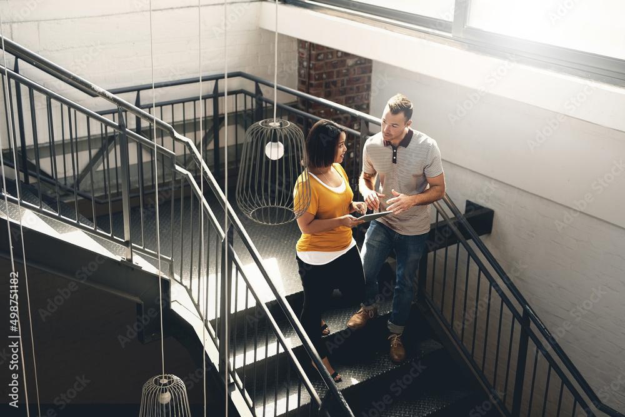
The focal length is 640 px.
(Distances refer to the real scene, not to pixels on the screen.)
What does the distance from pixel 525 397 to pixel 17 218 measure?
4054 millimetres

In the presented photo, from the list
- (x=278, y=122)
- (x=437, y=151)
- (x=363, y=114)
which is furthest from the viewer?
(x=363, y=114)

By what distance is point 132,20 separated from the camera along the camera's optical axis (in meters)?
5.22

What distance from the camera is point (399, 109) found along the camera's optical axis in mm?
3445

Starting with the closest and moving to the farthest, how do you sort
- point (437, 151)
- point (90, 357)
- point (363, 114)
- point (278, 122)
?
point (278, 122), point (437, 151), point (363, 114), point (90, 357)

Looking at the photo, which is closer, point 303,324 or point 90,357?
point 303,324

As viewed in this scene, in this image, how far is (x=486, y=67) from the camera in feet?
13.2

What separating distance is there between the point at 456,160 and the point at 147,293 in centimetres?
275

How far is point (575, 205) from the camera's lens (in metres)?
4.43

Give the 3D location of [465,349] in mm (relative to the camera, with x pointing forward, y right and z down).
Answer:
(4203, 1002, 926)

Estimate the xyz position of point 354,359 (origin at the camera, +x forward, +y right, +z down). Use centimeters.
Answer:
(414, 27, 97)

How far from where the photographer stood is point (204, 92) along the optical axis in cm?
579

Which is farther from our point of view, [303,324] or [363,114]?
[363,114]

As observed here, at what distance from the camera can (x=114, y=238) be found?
3.74 meters

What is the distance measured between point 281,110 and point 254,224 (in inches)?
53.6

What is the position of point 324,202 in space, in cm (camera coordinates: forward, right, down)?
(335, 6, -3)

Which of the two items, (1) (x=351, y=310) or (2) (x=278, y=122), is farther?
(1) (x=351, y=310)

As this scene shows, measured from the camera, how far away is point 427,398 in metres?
4.16

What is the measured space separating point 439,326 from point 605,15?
2.20 m

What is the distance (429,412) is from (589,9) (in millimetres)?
2550

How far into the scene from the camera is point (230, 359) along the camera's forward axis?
3896 millimetres

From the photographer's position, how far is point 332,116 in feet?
20.0

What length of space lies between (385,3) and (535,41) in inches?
53.5
